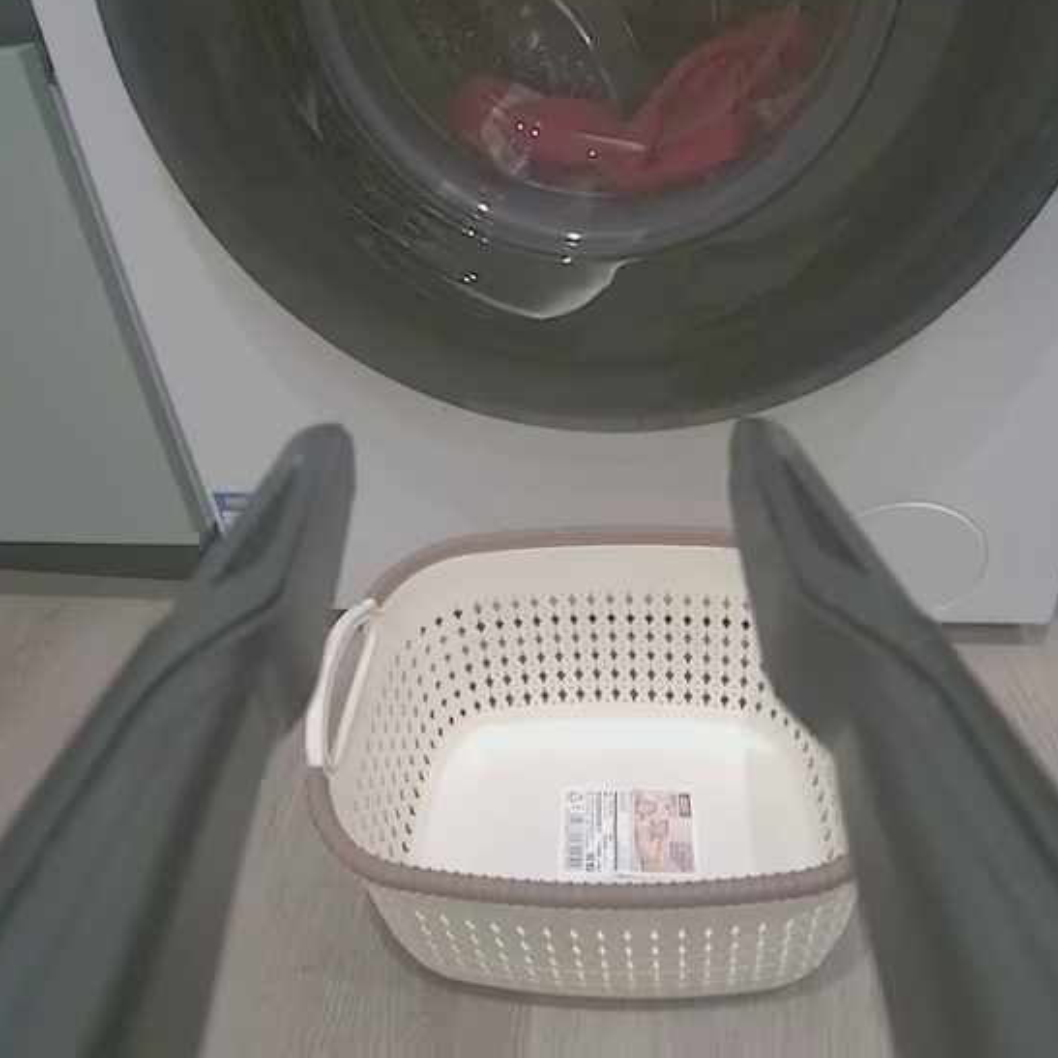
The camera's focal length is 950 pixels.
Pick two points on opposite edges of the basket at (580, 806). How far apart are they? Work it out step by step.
True size ≈ 26.8 cm
Opposite edges: (580, 532), (580, 995)
Apparent size = 995 − 532 = 463 px
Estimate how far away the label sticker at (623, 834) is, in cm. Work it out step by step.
True size ≈ 8.7 cm
Opposite edges: (561, 834), (695, 834)
Apparent size = 695 − 561 = 134 px
Distance from the camera = focal length × true size / apparent size = 950 × 8.7 / 134 = 61.7 cm
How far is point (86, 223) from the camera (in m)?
0.607
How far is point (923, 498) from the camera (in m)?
0.645
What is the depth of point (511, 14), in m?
0.598
